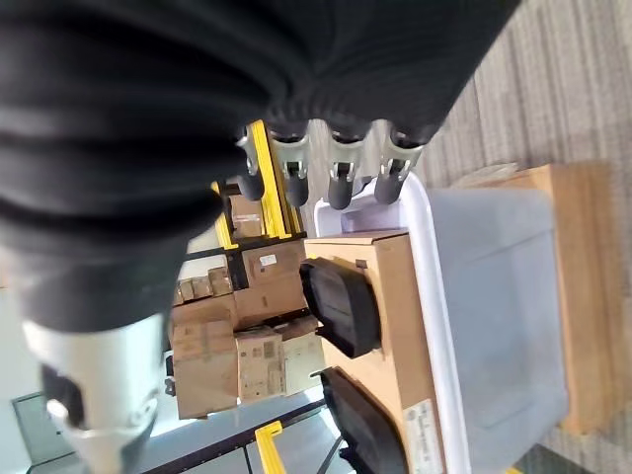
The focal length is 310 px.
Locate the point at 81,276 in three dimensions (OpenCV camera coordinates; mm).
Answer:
(-45, 5, 65)

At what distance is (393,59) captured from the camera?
7.4 cm

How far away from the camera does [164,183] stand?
6.3cm

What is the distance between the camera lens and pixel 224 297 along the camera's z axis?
7.057 ft

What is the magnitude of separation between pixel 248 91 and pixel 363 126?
1.97 inches

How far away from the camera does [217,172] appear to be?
0.070m

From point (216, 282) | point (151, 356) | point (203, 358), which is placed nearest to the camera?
point (151, 356)

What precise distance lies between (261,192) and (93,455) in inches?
5.35

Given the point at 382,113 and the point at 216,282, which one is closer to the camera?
the point at 382,113

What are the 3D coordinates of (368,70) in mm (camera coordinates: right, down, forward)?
(17, -45, 77)

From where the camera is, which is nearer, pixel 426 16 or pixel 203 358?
pixel 426 16

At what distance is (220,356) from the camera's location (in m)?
1.709

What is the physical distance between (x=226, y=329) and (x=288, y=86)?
1.989 m

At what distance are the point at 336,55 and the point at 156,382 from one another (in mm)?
105

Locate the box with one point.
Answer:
[494, 297]

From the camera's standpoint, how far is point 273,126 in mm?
110

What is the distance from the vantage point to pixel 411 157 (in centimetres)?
14.1

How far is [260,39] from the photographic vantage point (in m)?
0.059
